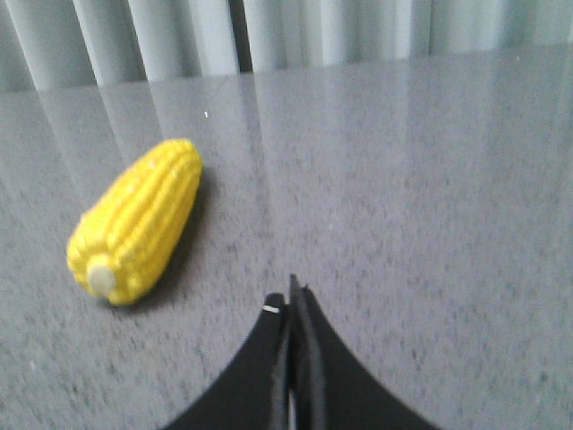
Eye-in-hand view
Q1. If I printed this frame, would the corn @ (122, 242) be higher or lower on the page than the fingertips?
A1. higher

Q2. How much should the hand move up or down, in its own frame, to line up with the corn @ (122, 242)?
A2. down by 1.0 inches

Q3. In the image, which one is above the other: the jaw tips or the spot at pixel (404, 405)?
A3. the jaw tips

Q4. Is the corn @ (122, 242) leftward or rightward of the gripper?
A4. left

